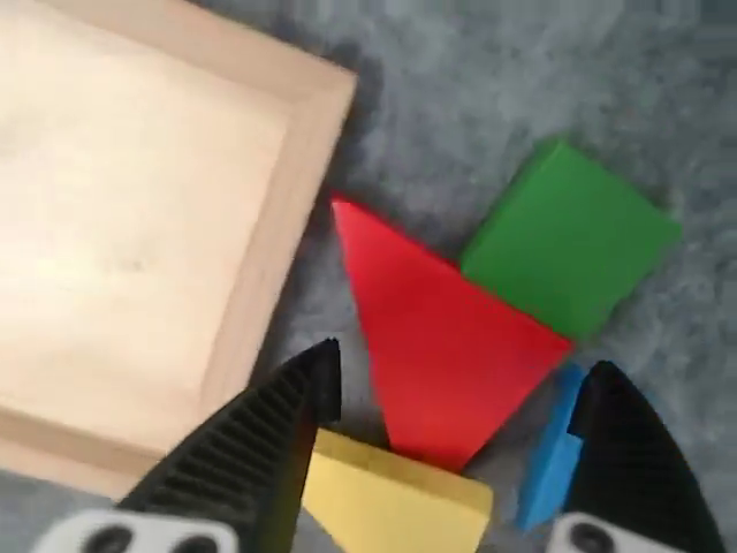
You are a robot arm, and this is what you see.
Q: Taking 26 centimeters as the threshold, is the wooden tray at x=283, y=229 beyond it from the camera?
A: No.
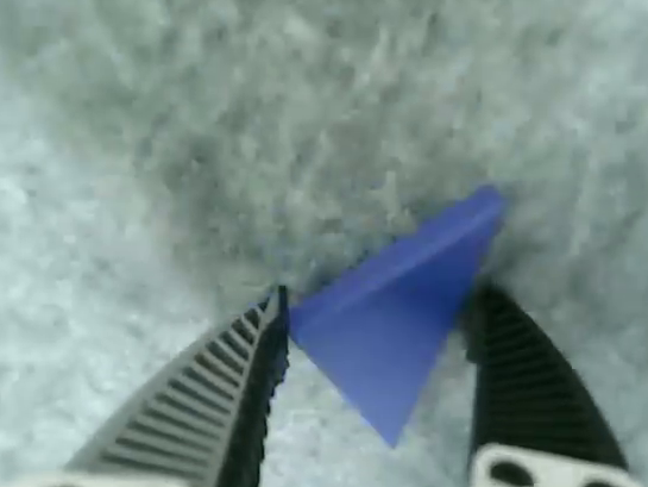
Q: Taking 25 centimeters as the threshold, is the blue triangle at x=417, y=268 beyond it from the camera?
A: No.
